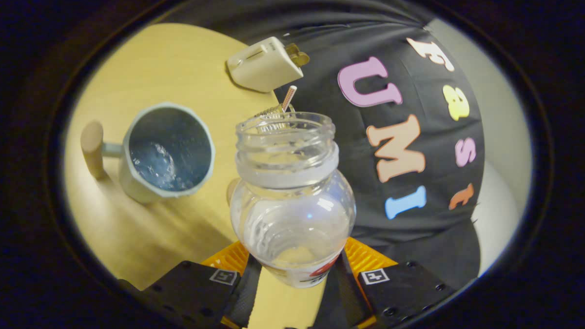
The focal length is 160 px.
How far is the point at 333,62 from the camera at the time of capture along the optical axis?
0.692 meters

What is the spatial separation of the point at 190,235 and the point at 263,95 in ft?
1.749

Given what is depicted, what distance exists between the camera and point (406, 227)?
2.563 feet

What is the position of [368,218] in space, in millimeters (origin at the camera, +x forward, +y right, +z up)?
(854, 468, -377)

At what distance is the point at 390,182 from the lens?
0.783 meters

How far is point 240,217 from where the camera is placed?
2.97 inches

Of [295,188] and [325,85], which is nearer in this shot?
[295,188]

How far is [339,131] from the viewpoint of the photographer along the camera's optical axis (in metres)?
0.798

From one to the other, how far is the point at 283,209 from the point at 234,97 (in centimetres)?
39.6

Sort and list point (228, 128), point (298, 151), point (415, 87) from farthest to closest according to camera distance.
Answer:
point (415, 87)
point (228, 128)
point (298, 151)

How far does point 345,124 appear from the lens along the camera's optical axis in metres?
0.780

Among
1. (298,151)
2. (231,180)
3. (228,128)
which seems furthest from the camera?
(228,128)

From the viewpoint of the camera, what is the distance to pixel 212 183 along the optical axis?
0.234m

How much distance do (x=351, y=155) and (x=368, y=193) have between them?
0.909 ft

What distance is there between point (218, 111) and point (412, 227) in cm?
123.0

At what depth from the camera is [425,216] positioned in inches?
28.95

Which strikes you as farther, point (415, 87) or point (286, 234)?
point (415, 87)

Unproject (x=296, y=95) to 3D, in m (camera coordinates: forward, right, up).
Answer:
(0.798, 0.017, 0.430)

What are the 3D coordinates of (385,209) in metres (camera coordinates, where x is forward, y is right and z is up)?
(0.819, 0.562, -0.309)

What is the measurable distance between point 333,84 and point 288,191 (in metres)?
0.866

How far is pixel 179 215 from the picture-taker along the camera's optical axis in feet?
0.521

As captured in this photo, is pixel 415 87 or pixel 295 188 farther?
pixel 415 87

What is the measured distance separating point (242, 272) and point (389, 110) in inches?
36.17
